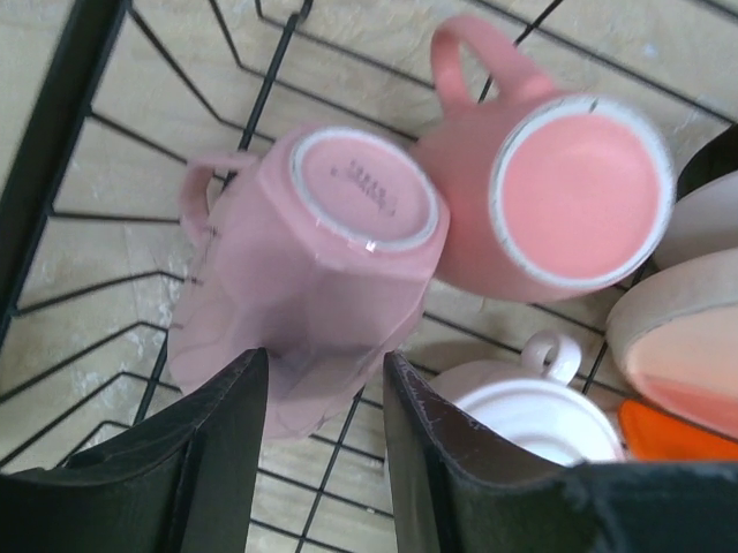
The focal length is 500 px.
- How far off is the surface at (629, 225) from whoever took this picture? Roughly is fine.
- 0.15 metres
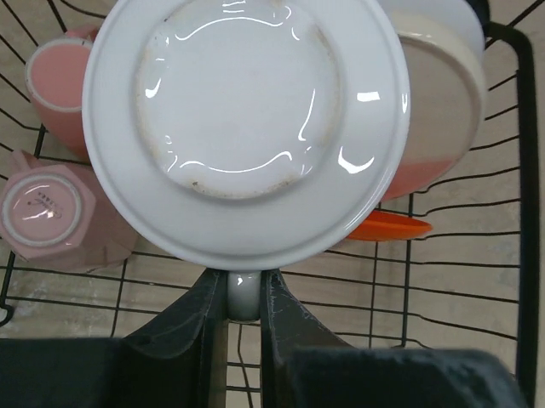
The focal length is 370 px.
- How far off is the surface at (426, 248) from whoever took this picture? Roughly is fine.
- 0.42 metres
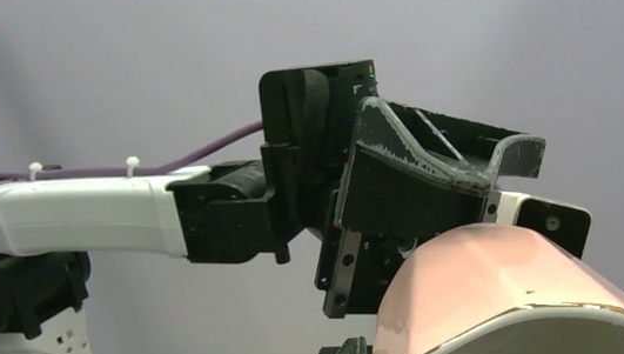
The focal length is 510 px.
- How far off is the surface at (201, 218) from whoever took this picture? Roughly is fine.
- 0.35 metres
